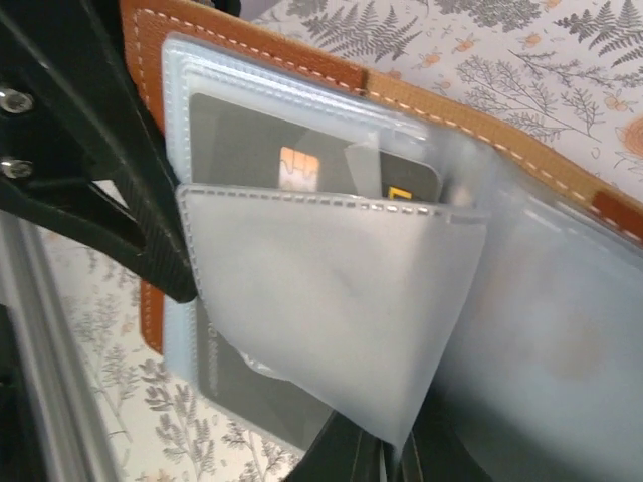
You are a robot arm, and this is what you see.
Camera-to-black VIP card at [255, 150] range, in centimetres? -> 8.4
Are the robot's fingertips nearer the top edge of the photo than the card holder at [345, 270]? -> no
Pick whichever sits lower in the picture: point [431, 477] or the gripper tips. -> point [431, 477]
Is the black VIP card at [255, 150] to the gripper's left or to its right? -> left
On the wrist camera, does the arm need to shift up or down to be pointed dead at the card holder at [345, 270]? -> up
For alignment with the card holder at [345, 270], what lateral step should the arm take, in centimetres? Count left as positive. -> 0.9
